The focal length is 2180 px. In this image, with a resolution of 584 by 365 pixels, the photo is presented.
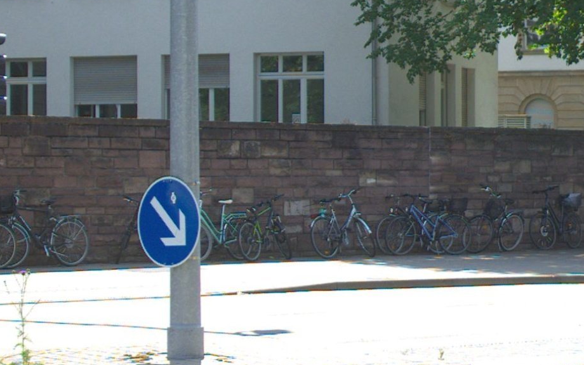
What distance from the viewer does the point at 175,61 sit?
51.2m

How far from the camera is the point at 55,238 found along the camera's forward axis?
32.9 m

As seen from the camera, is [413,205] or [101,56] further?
[101,56]

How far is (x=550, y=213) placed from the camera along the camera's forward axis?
1602 inches

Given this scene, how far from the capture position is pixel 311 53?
5003cm

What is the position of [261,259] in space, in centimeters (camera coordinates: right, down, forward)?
(-49, 124, 3524)

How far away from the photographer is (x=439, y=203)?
38.6m

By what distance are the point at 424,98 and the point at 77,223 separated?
18.9 meters

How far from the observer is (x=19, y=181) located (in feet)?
107

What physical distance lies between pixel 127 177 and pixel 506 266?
637 cm

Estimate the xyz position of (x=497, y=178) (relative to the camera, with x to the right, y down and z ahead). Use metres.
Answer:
(3.75, -0.08, 39.63)

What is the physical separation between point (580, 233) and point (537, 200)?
3.79ft

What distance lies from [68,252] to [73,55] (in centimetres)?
1954

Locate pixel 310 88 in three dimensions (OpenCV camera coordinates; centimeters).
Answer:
(45, -234, 5449)

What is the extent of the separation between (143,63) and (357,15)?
5.46 metres

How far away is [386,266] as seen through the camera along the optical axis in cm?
3457

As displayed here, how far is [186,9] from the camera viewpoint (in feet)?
168

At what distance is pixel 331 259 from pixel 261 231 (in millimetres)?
2002

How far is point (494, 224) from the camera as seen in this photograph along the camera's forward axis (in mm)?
38940
